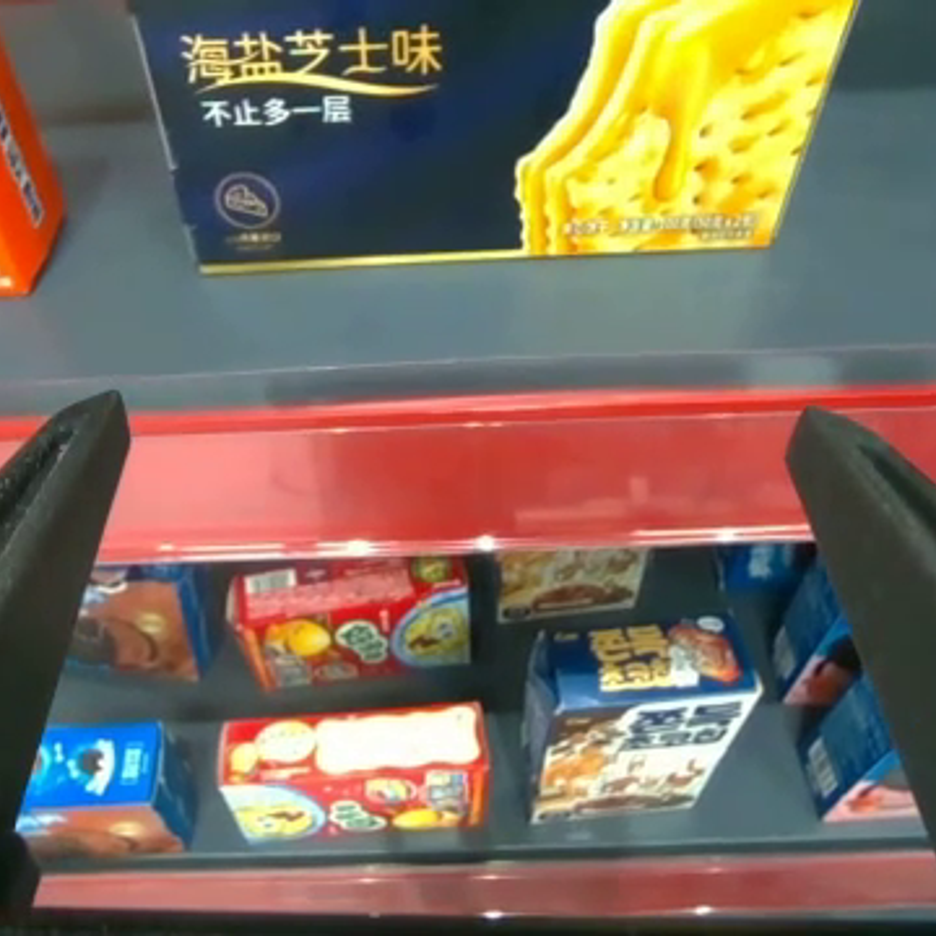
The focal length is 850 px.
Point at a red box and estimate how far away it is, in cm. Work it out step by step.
Position in the image: (352, 770)
Edges: (219, 784), (486, 763)
Span in the image = sqrt((486 - 219)**2 + (784 - 763)**2) = 268 px
Actual span ~ 16.3 cm
Depth = focal length * actual span / span in the image = 850 * 16.3 / 268 = 51.7 cm
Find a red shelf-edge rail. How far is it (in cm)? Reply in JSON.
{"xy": [560, 469], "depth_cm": 24.6}
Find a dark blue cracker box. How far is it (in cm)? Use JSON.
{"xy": [110, 791], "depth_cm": 51.8}
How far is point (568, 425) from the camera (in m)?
0.241
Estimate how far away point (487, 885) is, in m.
0.552
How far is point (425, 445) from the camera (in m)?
0.245
